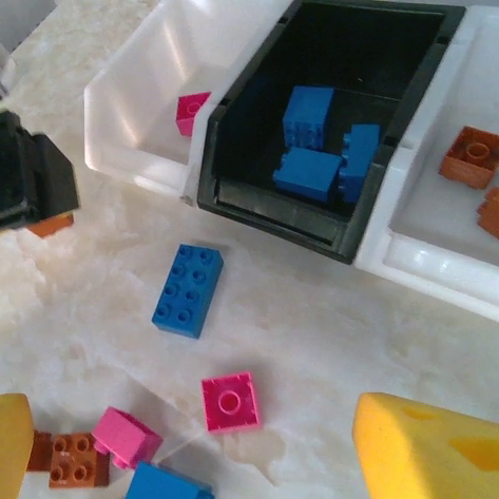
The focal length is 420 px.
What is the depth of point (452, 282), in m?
0.232
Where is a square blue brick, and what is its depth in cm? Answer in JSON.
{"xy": [307, 173], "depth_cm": 29.5}
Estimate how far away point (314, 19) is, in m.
0.320
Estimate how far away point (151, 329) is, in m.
0.309
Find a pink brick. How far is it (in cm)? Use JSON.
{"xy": [119, 433], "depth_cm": 24.8}
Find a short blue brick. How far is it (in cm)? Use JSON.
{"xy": [180, 313], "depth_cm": 28.5}
